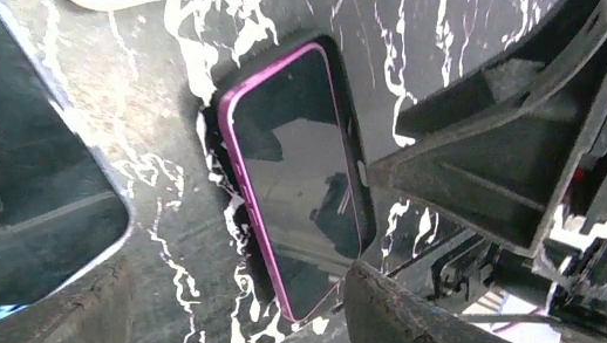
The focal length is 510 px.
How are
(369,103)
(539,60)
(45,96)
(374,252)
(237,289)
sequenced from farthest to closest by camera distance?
(374,252)
(369,103)
(237,289)
(539,60)
(45,96)

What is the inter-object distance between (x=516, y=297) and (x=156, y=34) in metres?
0.44

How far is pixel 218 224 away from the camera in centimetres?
25.9

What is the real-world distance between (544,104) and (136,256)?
0.18 metres

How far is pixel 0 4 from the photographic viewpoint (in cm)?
15.8

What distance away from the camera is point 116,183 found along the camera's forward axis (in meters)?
0.20

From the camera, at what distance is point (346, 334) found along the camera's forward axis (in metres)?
0.37

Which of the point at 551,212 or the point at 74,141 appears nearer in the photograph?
the point at 74,141

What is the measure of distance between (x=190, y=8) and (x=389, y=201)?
198mm

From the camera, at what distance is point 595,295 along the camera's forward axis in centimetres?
40.2

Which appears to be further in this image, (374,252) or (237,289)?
(374,252)

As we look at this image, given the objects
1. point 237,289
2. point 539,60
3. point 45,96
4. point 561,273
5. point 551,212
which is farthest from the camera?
point 561,273

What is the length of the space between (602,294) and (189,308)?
31.8cm

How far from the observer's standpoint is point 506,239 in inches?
8.84

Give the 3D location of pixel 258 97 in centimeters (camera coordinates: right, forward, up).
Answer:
(-2.1, 23.0, 3.3)

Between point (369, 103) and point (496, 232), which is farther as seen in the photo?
point (369, 103)

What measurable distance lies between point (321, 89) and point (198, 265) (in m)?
0.11

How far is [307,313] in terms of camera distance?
318 mm

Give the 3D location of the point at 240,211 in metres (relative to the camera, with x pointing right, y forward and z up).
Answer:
(-0.034, 0.267, -0.021)

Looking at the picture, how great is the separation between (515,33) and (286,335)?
28.2 centimetres

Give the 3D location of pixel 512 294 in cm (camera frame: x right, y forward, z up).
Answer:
(18.7, 47.1, -11.2)

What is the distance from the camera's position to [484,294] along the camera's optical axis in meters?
0.49

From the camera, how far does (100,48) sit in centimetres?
19.4
